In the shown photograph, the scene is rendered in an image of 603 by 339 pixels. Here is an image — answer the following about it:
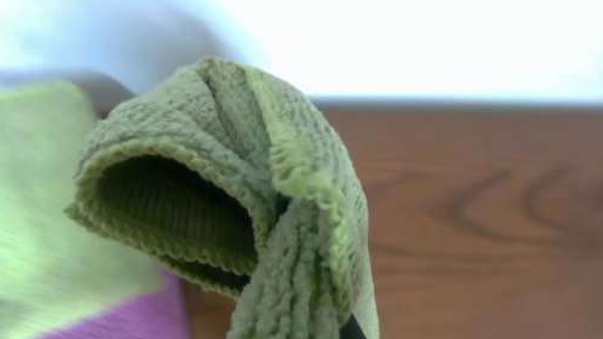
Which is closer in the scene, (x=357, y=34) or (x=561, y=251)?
(x=357, y=34)

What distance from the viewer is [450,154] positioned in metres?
0.372

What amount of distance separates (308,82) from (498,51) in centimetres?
18.4

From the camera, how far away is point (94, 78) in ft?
1.005

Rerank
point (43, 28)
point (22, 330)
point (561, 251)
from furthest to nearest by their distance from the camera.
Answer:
1. point (561, 251)
2. point (43, 28)
3. point (22, 330)

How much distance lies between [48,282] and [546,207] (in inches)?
16.26

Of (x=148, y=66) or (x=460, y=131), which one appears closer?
(x=148, y=66)

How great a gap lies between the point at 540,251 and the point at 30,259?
394 mm

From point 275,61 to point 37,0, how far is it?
0.170m

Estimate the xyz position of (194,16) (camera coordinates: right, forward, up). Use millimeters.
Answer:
(-77, 276, 110)

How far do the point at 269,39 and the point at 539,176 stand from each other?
0.304m

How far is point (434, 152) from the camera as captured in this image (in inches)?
14.49

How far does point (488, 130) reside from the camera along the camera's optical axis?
15.71 inches

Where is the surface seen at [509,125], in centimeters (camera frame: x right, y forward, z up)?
(22.2, 41.0, 4.7)

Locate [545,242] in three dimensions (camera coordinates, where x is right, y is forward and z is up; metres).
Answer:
(0.230, 0.363, -0.069)

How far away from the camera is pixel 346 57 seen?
0.340 m

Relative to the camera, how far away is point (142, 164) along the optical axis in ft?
0.369

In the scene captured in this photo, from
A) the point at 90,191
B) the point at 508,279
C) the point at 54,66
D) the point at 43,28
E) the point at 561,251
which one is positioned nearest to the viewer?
the point at 90,191

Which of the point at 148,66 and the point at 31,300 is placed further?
the point at 148,66

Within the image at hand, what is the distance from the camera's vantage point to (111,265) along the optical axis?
20.7 centimetres

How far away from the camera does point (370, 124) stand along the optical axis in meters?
0.360

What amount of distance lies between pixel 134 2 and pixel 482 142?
0.335 m

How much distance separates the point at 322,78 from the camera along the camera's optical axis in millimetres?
358
